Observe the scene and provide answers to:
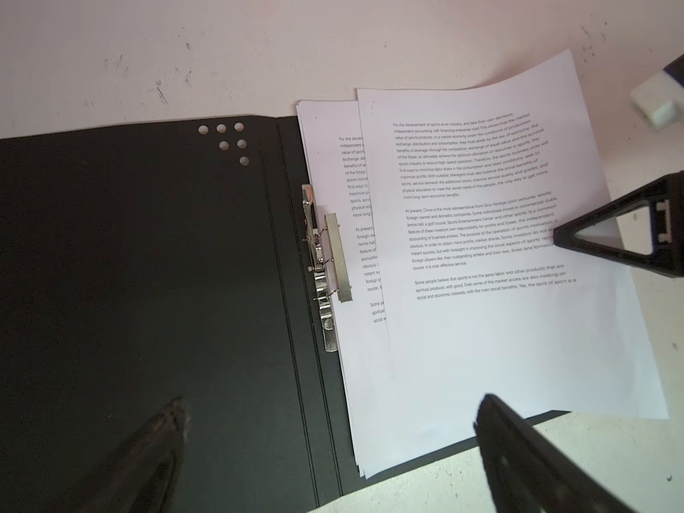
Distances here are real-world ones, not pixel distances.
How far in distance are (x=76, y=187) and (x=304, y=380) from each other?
23.3 centimetres

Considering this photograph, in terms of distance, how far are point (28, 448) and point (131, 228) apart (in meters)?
0.155

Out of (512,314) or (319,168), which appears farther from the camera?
(512,314)

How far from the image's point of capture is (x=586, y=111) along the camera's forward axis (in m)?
0.349

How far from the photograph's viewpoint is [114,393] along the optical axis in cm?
20.6

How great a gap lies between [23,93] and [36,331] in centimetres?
18.1

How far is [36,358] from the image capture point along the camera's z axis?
0.652 feet

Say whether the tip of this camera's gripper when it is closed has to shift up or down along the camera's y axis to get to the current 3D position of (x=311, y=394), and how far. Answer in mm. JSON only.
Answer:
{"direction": "down", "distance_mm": 56}

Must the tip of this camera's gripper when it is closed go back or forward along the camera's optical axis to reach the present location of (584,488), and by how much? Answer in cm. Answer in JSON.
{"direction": "back", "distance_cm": 3.2}

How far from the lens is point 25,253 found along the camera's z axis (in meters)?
0.206

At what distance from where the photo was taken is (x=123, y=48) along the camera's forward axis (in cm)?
24.4

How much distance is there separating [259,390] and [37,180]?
0.762 feet

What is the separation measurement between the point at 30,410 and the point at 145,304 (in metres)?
0.096

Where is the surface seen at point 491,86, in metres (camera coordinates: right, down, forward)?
(0.166, -0.177, 0.324)

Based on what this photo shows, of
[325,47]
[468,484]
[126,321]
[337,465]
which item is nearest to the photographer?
[126,321]

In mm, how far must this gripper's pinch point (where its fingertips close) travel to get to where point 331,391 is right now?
156

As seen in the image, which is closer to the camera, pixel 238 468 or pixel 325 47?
pixel 238 468

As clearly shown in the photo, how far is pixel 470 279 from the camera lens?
0.283 meters

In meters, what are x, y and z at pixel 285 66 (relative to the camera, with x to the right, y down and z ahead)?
(-0.056, -0.173, 0.275)

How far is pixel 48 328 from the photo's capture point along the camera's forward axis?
20.2 centimetres

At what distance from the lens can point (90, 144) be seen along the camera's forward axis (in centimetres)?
22.5

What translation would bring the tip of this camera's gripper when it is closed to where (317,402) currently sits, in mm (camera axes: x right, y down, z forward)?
(-16, 62, 142)

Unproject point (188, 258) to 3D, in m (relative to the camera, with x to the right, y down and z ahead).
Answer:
(-0.125, 0.001, 0.229)

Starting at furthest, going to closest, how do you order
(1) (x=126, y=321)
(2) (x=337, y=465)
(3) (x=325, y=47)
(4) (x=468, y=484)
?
1. (3) (x=325, y=47)
2. (4) (x=468, y=484)
3. (2) (x=337, y=465)
4. (1) (x=126, y=321)

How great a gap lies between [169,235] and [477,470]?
32.3cm

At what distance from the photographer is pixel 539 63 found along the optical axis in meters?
0.347

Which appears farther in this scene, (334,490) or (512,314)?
(512,314)
